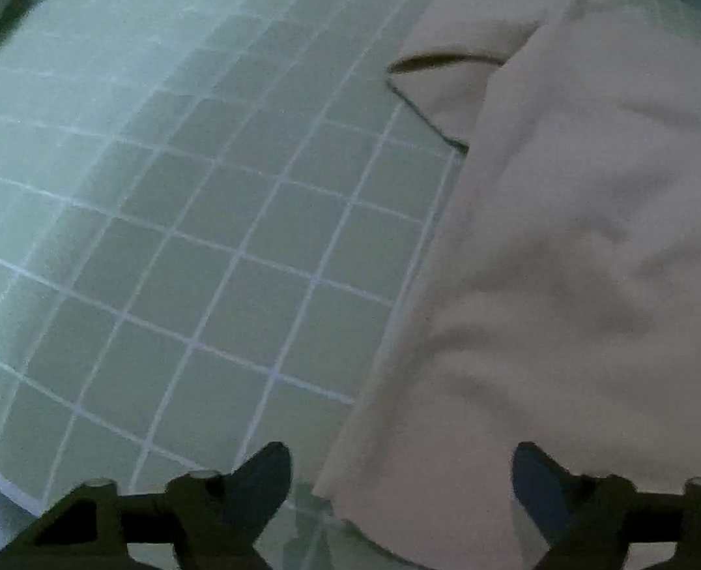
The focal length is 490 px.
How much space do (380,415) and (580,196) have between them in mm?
147

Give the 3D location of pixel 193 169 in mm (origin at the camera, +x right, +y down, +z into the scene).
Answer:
(-79, -58, 231)

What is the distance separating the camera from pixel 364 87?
0.865 ft

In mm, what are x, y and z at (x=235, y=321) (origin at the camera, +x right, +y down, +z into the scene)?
(-47, 14, 194)

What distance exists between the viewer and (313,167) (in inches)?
9.16

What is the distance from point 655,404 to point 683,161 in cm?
17.3

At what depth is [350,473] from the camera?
160 millimetres

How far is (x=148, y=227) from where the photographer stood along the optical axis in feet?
0.705

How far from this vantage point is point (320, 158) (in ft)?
0.773

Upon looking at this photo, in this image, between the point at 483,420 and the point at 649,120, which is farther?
the point at 649,120

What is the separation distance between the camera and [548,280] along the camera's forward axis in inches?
7.84

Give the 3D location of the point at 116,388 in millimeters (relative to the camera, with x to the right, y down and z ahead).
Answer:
(-96, 40, 179)

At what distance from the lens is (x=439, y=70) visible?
26.8 centimetres

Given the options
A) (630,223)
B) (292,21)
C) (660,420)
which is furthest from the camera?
(292,21)

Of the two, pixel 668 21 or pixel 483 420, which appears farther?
pixel 668 21

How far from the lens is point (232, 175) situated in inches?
9.03

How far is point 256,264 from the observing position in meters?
0.206

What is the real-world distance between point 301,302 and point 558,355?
10.7 centimetres

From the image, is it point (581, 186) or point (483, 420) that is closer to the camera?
point (483, 420)

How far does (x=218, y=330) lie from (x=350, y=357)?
2.15 inches

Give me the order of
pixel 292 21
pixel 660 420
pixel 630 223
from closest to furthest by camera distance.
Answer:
1. pixel 660 420
2. pixel 630 223
3. pixel 292 21

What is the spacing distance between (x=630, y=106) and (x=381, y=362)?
247 millimetres

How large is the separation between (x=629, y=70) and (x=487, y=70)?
0.128 m
